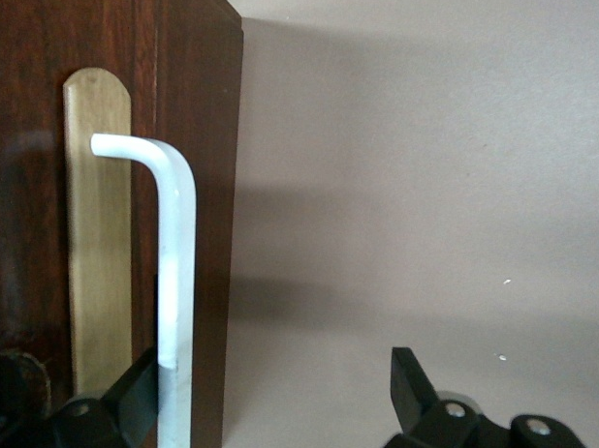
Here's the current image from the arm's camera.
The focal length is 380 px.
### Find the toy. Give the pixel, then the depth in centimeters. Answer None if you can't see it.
None

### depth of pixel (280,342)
Pixel (280,342) sits about 29.6 centimeters away.

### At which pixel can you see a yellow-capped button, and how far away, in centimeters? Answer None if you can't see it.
None

